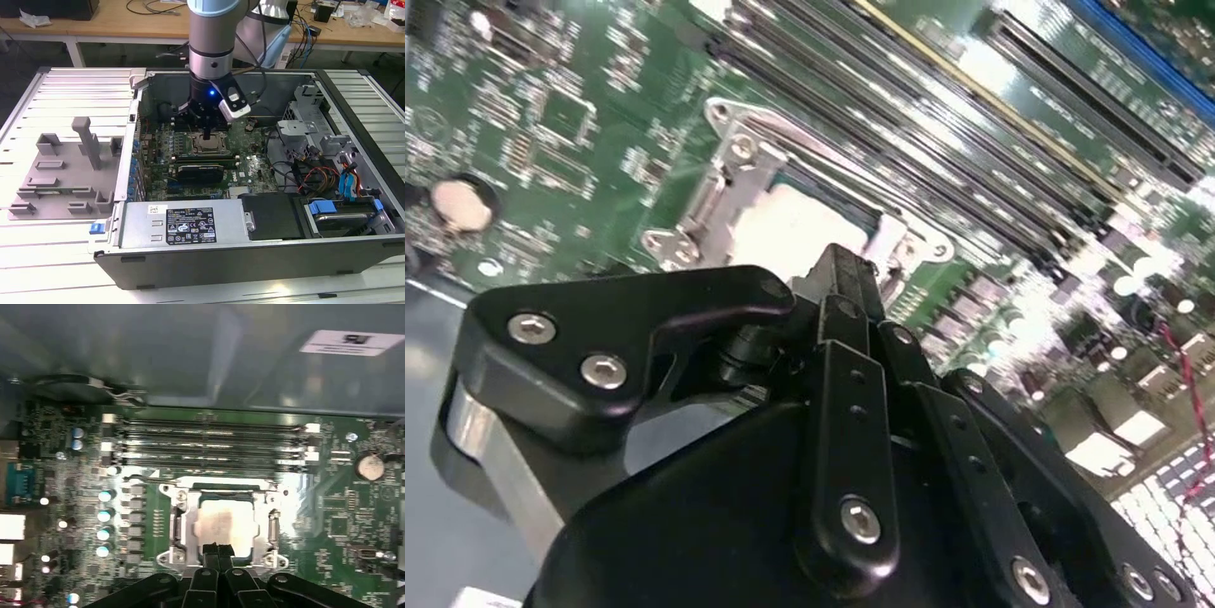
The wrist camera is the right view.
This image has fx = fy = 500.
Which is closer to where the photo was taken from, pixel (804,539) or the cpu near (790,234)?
pixel (804,539)
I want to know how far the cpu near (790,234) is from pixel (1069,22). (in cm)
11.2
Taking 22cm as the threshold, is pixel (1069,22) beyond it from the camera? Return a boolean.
False
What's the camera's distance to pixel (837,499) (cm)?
6.4
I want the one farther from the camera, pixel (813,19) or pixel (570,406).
pixel (813,19)
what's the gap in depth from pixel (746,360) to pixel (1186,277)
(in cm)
8.9
